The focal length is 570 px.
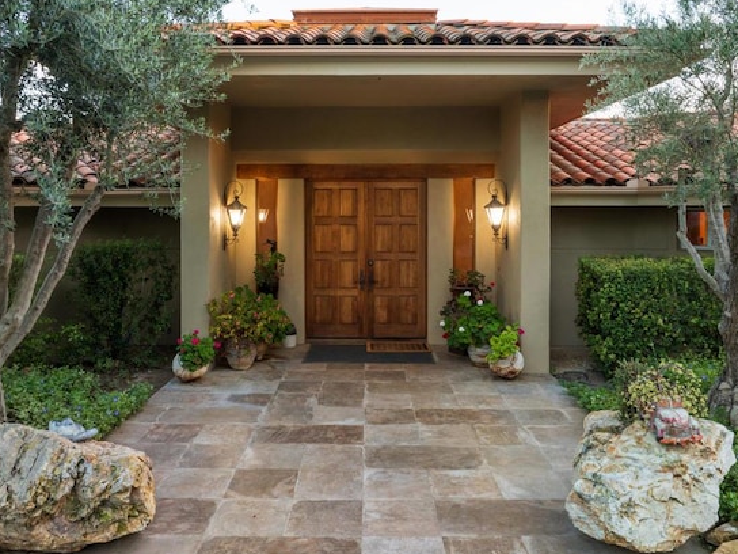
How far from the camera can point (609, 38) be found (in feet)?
19.3

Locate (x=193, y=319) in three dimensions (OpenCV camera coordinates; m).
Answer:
(-2.18, 0.53, 7.06)

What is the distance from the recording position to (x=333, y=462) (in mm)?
4281

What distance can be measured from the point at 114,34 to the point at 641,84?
12.4 ft

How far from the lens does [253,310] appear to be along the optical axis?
24.0 ft

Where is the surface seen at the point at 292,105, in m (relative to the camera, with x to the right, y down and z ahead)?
(-1.08, -2.42, 7.98)

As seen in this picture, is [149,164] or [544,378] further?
[544,378]

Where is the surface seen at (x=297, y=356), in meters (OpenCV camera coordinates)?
(-1.01, 1.12, 8.06)

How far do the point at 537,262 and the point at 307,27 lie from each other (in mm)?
4131

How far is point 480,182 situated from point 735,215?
462 cm

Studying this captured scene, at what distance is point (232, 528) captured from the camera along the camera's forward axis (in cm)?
332

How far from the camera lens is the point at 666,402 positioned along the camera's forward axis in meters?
3.29

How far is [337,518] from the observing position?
3446mm

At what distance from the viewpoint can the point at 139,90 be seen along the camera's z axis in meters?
3.88

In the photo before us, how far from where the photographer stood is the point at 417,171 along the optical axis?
8.68m

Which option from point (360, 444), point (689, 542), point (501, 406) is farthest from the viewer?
point (501, 406)

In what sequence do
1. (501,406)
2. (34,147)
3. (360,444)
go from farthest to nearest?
(501,406)
(360,444)
(34,147)

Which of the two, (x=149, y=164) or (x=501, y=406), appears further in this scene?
(x=501, y=406)

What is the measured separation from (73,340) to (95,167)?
12.0ft

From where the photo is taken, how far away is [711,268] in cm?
658

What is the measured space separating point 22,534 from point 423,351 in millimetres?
6005

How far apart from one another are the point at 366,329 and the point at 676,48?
597 cm

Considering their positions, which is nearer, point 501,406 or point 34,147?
point 34,147
